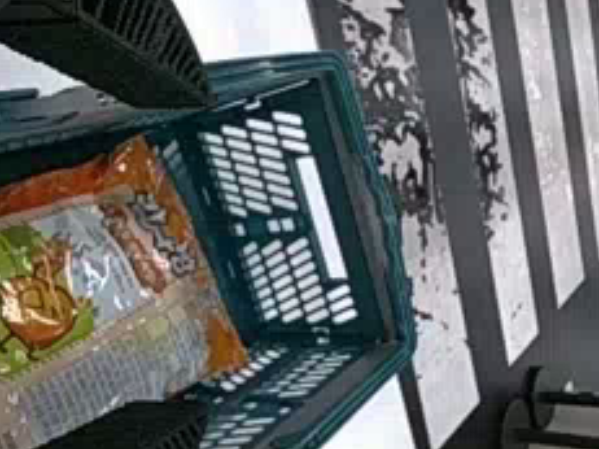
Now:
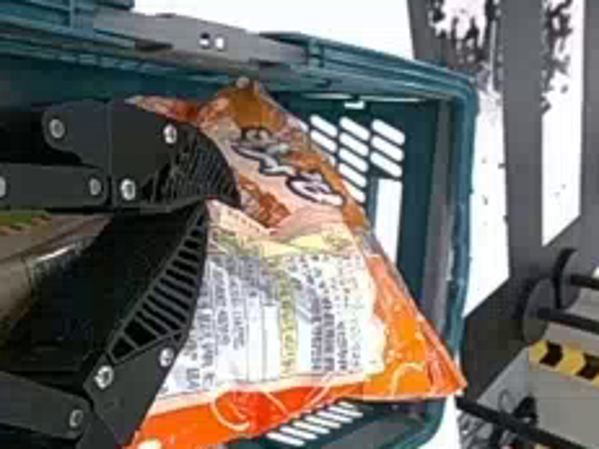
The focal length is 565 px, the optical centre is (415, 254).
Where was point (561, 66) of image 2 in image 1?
[497, 196]
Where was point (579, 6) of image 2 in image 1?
[504, 144]
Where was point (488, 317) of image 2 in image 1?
[465, 446]
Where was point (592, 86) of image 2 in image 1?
[529, 212]
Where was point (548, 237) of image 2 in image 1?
[512, 358]
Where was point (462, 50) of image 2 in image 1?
[404, 190]
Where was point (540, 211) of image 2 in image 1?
[500, 333]
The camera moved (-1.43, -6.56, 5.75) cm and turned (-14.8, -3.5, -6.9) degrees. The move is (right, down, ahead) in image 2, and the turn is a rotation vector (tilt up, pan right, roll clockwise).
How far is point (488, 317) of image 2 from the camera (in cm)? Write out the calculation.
Same point in image 1: (465, 446)
Lens distortion: small
Corrected for the turn = (465, 446) rotated by (14.8, 3.5, 6.9) degrees = (483, 300)
Parallax in y = 300 - 317 = -17 px
Pixels from centre = 300 - 254 = 46 px
Depth = (focal length × move down - pixels from centre × move ahead) / parallax = (565 × (-6.56) - 46 × 5.75) / (-17) = (-3706.4 - 264.5) / (-17) = -3970.9 / (-17) = 233.6 cm
